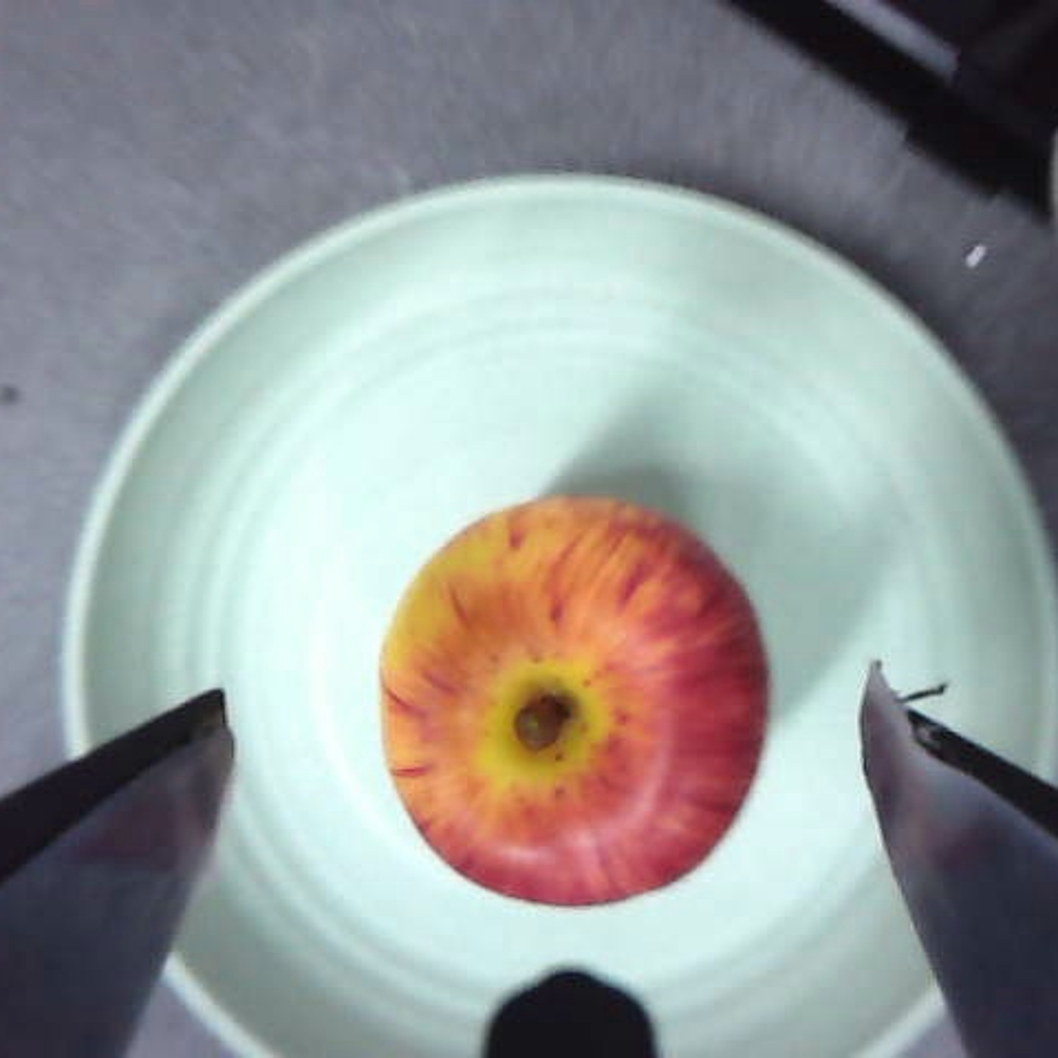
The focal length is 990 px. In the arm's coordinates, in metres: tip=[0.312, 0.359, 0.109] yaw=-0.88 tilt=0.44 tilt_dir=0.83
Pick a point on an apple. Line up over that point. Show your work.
Apple: pixel (574, 666)
Going straight down, the gripper lands at: (562, 700)
Offset right in the image ≈ 0.002 m
Offset up in the image ≈ 0.006 m
Image right, in the arm's axes = (cos(yaw), sin(yaw)) = (cos(-0.88), sin(-0.88)) = (0.637, -0.771)
Image up, in the arm's axes = (-sin(yaw), cos(yaw)) = (0.771, 0.637)
Move = offset right · image right + offset up · image up = 0.002 · (0.637, -0.771) + 0.006 · (0.771, 0.637) = (0.006, 0.002) m
Goal = tip + move = (0.312, 0.359) + (0.006, 0.002) = (0.318, 0.361) m
Distance to move = √(0.006² + 0.002²) = 0.006 m
Lined up before the move (within 0.02 m)? 0.006 < 0.02, so yes
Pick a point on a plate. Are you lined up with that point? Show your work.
Plate: pixel (497, 342)
Going straight down, the gripper lands at: (562, 700)
Offset right in the image ≈ -0.018 m
Offset up in the image ≈ 0.074 m
Image right, in the arm's axes = (cos(yaw), sin(yaw)) = (cos(-0.88), sin(-0.88)) = (0.637, -0.771)
Image up, in the arm's axes = (-sin(yaw), cos(yaw)) = (0.771, 0.637)
Move = offset right · image right + offset up · image up = -0.018 · (0.637, -0.771) + 0.074 · (0.771, 0.637) = (0.046, 0.061) m
Goal = tip + move = (0.312, 0.359) + (0.046, 0.061) = (0.358, 0.420) m
Distance to move = √(0.046² + 0.061²) = 0.076 m
Lined up (within 0.02 m)? 0.076 ≥ 0.02, so no
